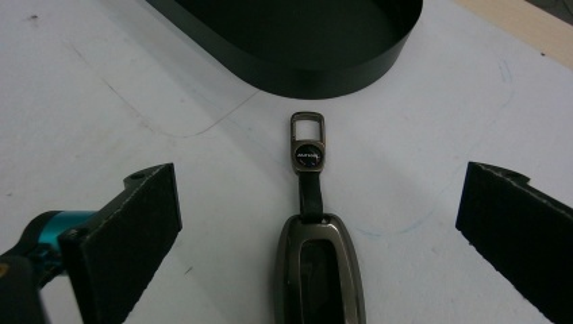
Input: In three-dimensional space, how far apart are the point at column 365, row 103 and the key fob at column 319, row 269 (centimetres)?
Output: 11.3 centimetres
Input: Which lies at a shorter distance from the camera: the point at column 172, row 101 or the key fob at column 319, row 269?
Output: The key fob at column 319, row 269
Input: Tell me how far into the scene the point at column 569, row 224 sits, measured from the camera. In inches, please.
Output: 2.4 inches
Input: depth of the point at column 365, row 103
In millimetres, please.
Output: 195 millimetres
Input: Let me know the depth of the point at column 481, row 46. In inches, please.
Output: 8.7 inches
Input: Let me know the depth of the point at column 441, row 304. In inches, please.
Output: 5.8 inches
